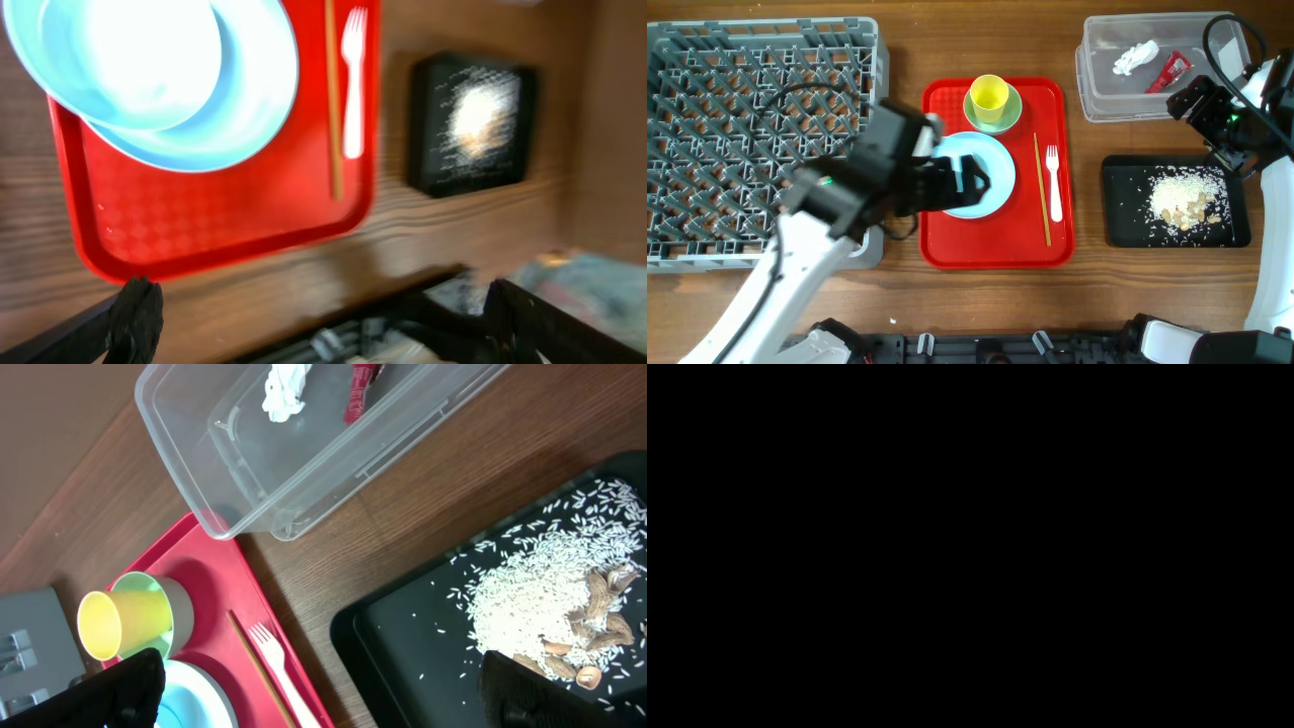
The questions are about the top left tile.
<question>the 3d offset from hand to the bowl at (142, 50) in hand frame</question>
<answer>14.3 centimeters to the left, 5.3 centimeters up and 20.5 centimeters forward in the gripper frame.</answer>
